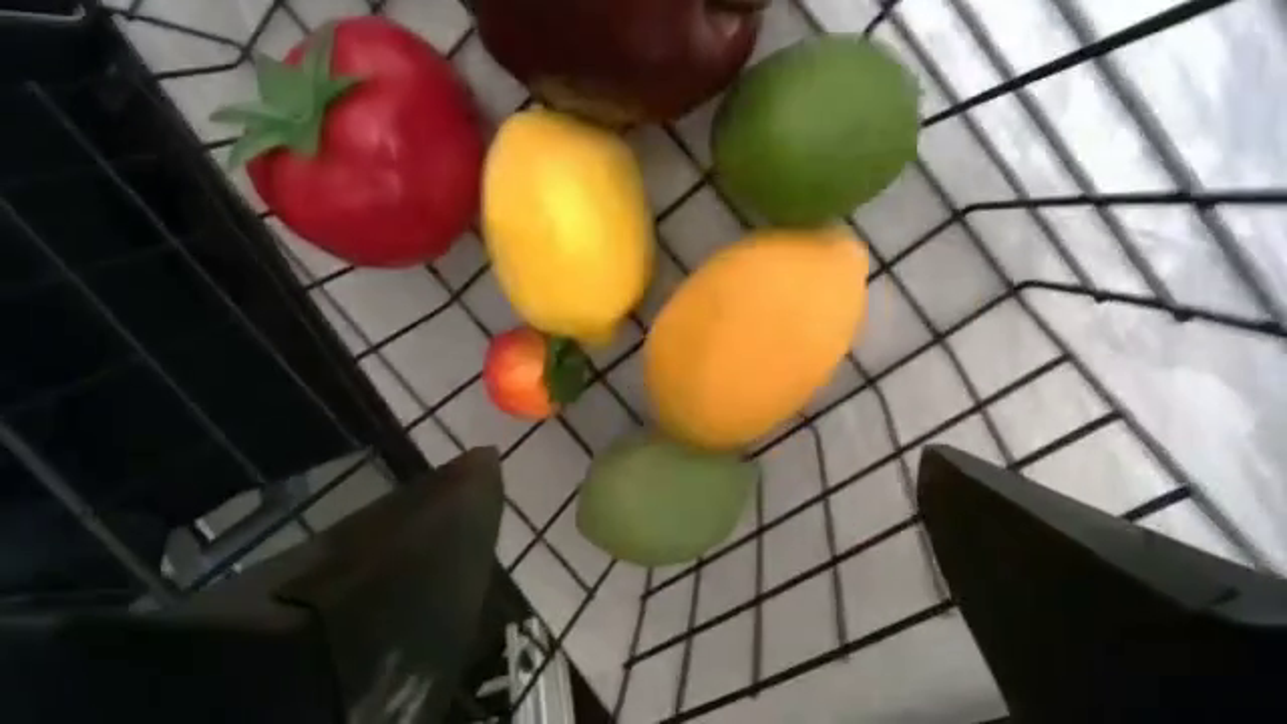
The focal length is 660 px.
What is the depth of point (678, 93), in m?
0.16
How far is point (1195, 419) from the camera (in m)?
0.20
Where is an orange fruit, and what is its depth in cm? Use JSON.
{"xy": [755, 332], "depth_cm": 17.1}
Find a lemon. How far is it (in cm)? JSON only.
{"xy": [568, 218], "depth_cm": 18.1}
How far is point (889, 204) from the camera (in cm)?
20.1
